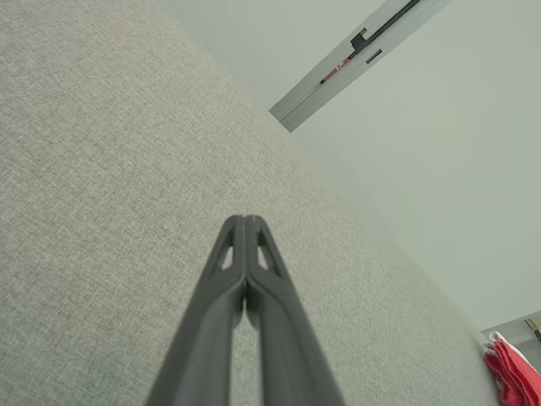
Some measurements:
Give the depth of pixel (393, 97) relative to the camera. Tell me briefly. Measured from the camera, pixel (393, 97) is 745 mm away.
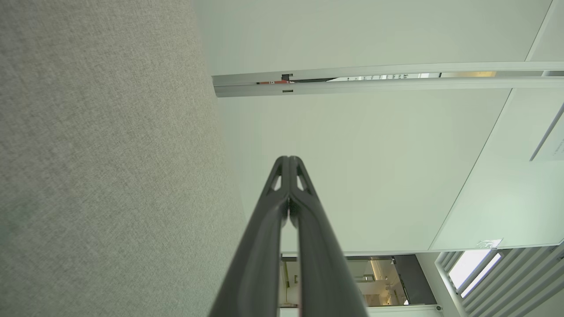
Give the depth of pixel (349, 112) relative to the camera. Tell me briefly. Measured from the camera, pixel (349, 112) is 747 mm away.
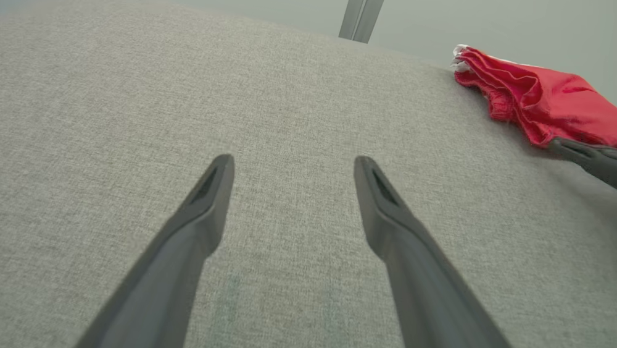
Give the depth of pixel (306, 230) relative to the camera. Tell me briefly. Measured from the camera, pixel (306, 230) is 175 mm away.
